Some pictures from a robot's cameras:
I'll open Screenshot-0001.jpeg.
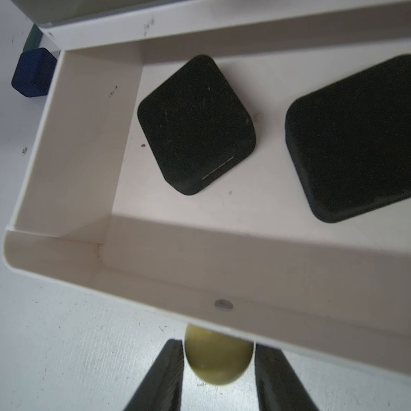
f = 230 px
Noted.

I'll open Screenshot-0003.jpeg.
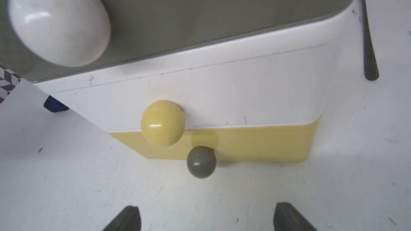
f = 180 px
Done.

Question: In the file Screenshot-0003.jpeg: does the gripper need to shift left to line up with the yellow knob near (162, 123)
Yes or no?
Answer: Yes.

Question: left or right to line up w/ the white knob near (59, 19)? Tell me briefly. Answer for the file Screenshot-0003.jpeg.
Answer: Hmm, left.

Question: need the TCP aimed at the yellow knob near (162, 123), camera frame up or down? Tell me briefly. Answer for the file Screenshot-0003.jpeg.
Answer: Looks like up.

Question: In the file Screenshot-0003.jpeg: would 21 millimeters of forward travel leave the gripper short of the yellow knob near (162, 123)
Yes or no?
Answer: Yes.

